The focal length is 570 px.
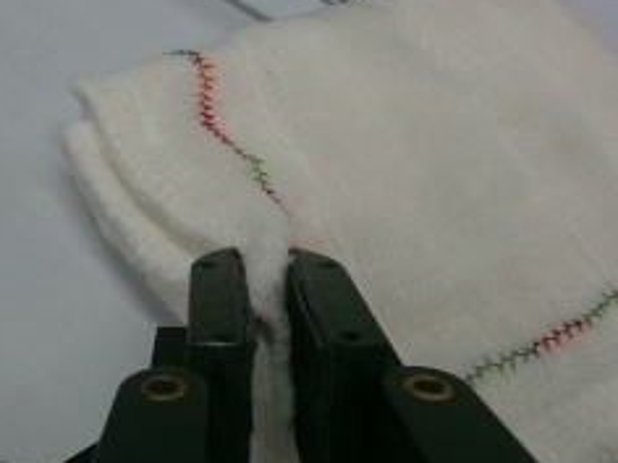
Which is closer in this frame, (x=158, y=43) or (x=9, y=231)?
(x=9, y=231)

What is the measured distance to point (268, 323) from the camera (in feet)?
0.303

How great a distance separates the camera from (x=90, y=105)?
0.118 m

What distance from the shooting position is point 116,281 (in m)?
0.124

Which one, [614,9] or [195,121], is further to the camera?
[614,9]

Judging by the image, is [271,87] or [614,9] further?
[614,9]

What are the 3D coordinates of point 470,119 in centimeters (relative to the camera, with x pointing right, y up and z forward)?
(3.8, 2.7, 14.9)

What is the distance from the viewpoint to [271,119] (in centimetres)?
13.5

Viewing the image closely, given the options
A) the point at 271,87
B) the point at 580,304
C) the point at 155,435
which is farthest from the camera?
the point at 271,87

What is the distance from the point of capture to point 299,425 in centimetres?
8.6

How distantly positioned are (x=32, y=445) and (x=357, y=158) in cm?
9.2

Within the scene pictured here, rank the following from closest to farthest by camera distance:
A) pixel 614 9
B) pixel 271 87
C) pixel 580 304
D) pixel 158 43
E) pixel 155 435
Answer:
pixel 155 435
pixel 580 304
pixel 271 87
pixel 158 43
pixel 614 9

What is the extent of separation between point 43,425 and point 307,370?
60 millimetres

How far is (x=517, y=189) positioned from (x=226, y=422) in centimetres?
9.2

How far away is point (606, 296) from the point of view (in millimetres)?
119

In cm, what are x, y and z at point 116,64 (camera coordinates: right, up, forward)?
(-5.6, 4.8, 15.9)

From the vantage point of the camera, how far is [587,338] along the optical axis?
11.2 centimetres

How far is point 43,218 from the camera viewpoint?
0.129 m

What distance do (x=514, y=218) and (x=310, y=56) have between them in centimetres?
6.3

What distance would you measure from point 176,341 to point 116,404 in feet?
0.076

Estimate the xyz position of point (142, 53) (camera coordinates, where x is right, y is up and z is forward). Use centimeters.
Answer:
(-4.9, 5.2, 16.4)

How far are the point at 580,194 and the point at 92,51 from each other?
13.3 cm

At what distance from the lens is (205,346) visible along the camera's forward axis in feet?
0.237
